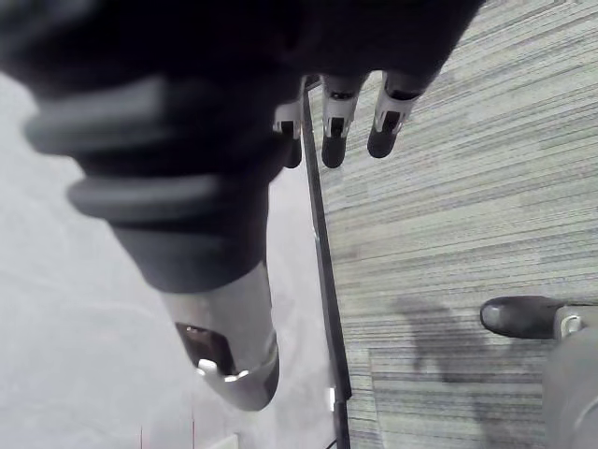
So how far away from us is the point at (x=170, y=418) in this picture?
30.0 centimeters or so.
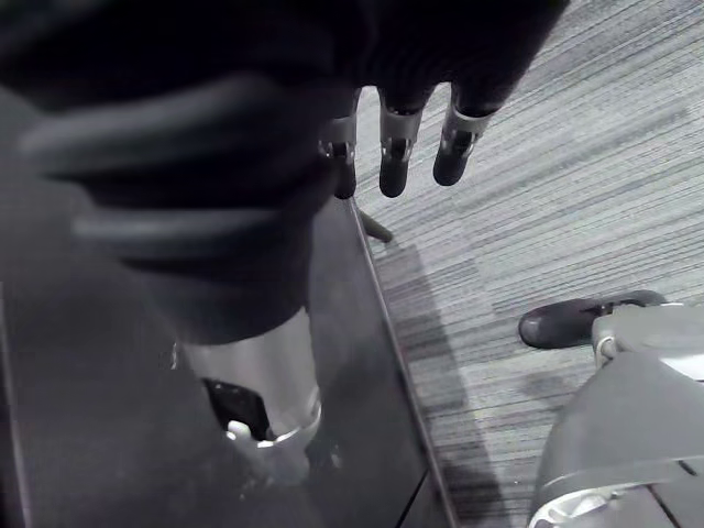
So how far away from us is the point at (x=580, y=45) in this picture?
59.9 centimeters or so.
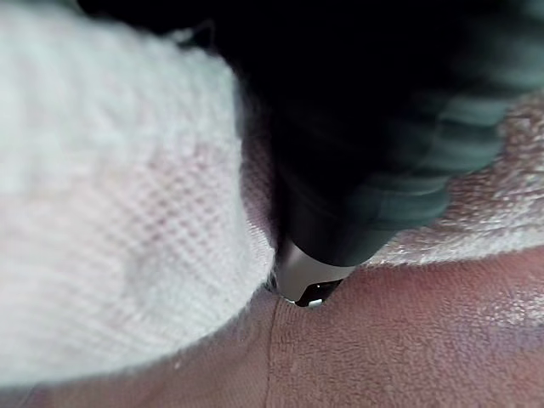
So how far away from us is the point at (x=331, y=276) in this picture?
8.0 centimeters or so.
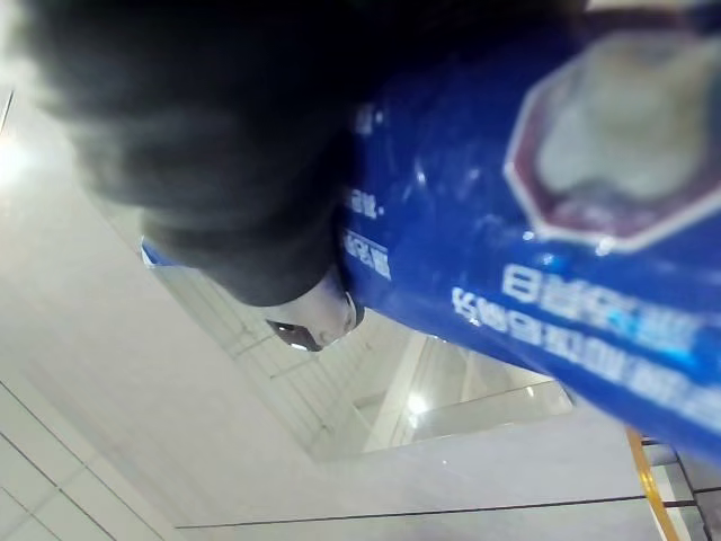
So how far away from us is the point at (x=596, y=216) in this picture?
5.1 centimeters or so.
